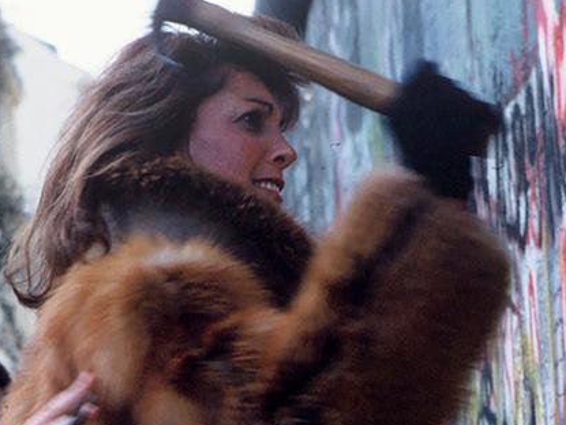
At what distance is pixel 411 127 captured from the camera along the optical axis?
2.56m

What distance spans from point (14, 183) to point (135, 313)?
72.1 ft

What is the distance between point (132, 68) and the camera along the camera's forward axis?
328 centimetres

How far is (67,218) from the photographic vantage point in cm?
307

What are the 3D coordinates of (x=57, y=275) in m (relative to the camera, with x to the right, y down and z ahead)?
(-0.38, 0.11, 3.11)

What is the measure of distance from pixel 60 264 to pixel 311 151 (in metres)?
8.95

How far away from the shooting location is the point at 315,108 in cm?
1148

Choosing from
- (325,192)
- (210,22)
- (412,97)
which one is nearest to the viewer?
(412,97)

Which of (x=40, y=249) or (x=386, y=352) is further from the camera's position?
(x=40, y=249)

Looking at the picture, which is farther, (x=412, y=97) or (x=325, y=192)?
(x=325, y=192)

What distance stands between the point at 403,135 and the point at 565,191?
1.93 m

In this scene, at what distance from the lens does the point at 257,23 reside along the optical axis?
323 cm

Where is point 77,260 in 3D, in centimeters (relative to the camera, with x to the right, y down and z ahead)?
(-34, 8, 304)

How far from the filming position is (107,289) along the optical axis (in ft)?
9.19

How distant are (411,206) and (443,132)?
0.13 meters

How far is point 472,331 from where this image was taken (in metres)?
2.64

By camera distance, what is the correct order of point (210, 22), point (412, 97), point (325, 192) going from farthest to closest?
point (325, 192) → point (210, 22) → point (412, 97)

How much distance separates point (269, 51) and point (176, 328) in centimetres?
55

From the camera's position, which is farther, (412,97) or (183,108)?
(183,108)

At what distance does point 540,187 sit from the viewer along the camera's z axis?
15.6ft

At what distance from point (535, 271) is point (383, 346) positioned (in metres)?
2.29

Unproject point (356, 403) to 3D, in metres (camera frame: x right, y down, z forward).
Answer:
(0.11, 0.28, 2.62)

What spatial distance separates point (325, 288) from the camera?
8.73 feet
